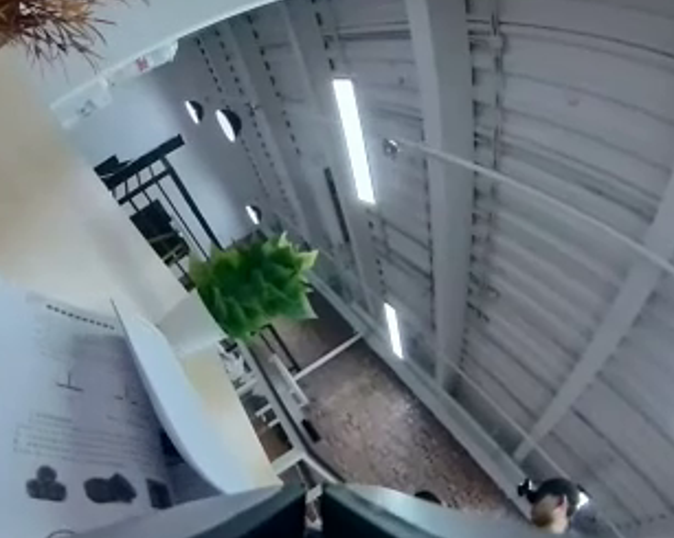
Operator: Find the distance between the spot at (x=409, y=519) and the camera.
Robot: 0.07 m.
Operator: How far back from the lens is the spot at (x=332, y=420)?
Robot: 4.21 m.
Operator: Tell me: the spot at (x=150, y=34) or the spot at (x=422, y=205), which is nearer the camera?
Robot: The spot at (x=150, y=34).
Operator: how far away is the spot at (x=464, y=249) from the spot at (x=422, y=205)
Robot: 0.65 m.
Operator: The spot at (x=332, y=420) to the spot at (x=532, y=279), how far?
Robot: 3.07 m.
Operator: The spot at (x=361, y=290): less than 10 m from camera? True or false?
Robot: True.
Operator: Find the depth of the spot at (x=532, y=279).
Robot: 2.77 m.
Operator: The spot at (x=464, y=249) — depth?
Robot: 3.23 m.
